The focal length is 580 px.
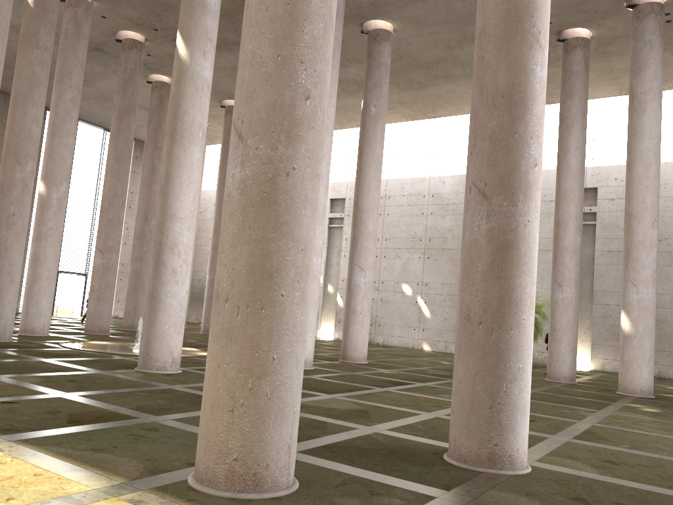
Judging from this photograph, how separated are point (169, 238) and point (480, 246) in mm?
7014

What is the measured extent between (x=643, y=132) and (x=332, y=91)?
26.6 feet

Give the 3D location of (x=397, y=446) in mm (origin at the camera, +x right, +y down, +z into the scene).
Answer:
(677, 2156, 6493)

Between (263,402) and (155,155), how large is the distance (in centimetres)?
2126

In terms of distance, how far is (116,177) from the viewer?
19899 mm

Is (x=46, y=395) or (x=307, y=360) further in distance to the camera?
(x=307, y=360)

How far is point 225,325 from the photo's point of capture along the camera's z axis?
4517 millimetres

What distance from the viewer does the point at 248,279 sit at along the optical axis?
449 centimetres

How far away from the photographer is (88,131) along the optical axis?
31.9 metres

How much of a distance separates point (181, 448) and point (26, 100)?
1253 centimetres

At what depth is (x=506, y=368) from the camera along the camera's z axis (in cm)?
580

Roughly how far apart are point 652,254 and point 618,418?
6166 millimetres

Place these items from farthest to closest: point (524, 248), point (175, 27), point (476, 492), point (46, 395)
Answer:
point (175, 27)
point (46, 395)
point (524, 248)
point (476, 492)

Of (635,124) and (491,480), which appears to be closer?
(491,480)

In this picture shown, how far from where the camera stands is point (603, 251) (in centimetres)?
2321

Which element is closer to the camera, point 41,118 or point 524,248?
point 524,248

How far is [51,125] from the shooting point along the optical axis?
1740cm

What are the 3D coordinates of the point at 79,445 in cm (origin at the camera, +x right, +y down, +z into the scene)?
(-236, 178, 536)

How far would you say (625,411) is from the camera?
1120cm

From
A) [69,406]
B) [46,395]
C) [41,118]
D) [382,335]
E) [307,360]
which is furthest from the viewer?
[382,335]

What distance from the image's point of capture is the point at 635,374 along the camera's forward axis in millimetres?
14484

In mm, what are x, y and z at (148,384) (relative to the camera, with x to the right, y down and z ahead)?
(-3043, 2137, 9451)

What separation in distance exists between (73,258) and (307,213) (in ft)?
98.5
